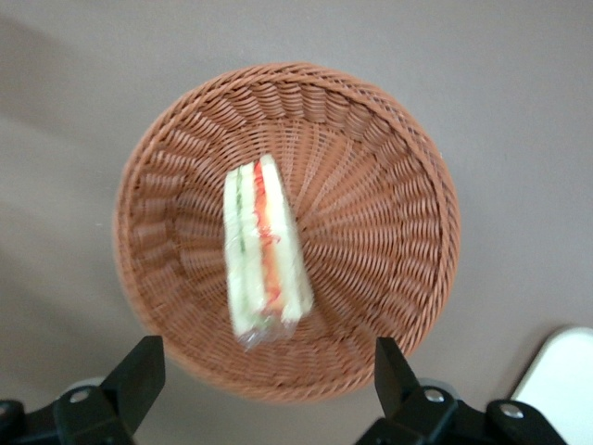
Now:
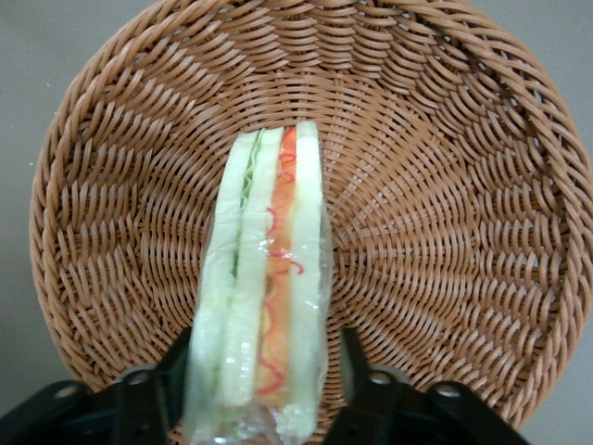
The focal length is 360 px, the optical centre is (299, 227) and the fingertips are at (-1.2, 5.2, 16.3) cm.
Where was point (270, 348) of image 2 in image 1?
[270, 281]
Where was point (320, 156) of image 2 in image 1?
[278, 174]
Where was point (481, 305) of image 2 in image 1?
[408, 242]
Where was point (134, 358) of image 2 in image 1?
[194, 332]
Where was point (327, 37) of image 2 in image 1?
[265, 103]
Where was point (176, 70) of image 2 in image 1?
[181, 145]
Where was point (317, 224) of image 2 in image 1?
[283, 214]
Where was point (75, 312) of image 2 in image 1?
[152, 309]
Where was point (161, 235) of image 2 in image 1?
[193, 249]
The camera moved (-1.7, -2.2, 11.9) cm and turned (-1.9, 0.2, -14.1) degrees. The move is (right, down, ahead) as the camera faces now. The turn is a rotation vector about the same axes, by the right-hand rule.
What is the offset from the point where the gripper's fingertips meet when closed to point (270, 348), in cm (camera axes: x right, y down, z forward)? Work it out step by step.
Same point in image 1: (270, 281)
Lens distortion: small
Corrected for the turn = (270, 281) rotated by (1.9, -0.2, 14.1) degrees = (258, 260)
Parallax in y = 260 - 348 = -88 px
Pixels from centre = 260 - 227 = 33 px
Depth = (focal length × move down - pixels from centre × move ahead) / parallax = (360 × (-2.2) - 33 × 11.9) / (-88) = (-792 - 392.7) / (-88) = -1184.7 / (-88) = 13.5 cm
Right of the camera = (x - centre x) × depth / focal length = (270 - 299) × 13.5 / 360 = -1.1 cm
Down from the camera = (y - centre y) × depth / focal length = (348 - 227) × 13.5 / 360 = 4.5 cm
From the fingertips = (right, down, depth) - fingertips = (-1.1, 4.5, 13.5) - (-1.2, 5.2, 16.3) = (0.1, -0.7, -2.8) cm
Between the fingers? maybe
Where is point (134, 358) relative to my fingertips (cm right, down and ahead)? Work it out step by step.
Same point in image 1: (194, 332)
Lens distortion: small
Corrected for the turn = (194, 332) rotated by (1.9, -0.2, 14.1) degrees = (173, 291)
Parallax in y = 291 - 358 = -67 px
Pixels from centre = 291 - 227 = 64 px
Depth = (focal length × move down - pixels from centre × move ahead) / parallax = (360 × (-2.2) - 64 × 11.9) / (-67) = (-792 - 761.6) / (-67) = -1553.6 / (-67) = 23.2 cm
Right of the camera = (x - centre x) × depth / focal length = (134 - 299) × 23.2 / 360 = -10.6 cm
Down from the camera = (y - centre y) × depth / focal length = (358 - 227) × 23.2 / 360 = 8.4 cm
From the fingertips = (right, down, depth) - fingertips = (-10.6, 8.4, 23.2) - (-1.2, 5.2, 16.3) = (-9.4, 3.2, 6.9) cm
Between the fingers? no
